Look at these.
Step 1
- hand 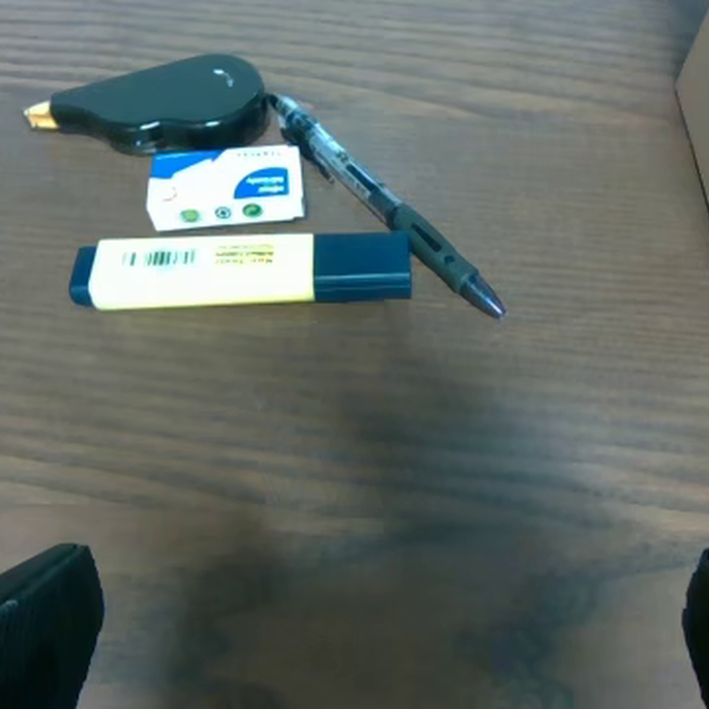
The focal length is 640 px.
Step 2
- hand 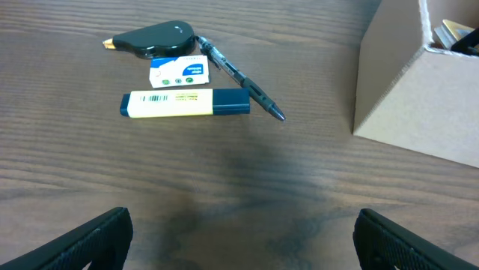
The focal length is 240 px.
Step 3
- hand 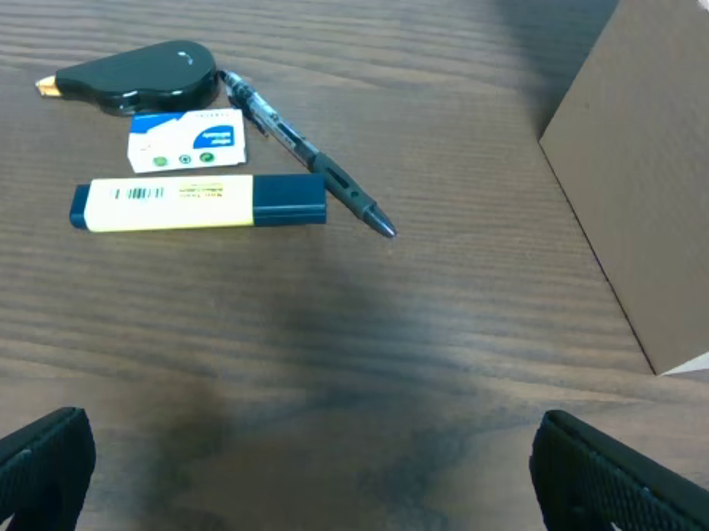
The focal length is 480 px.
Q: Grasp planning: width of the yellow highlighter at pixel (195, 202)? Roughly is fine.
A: 1 inch
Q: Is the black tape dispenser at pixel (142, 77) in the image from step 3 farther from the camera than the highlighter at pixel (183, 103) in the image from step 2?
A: Yes
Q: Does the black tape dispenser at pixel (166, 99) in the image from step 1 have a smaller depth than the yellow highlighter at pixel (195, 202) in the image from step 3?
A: No
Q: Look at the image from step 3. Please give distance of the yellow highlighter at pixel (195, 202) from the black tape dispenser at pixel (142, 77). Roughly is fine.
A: 4 inches
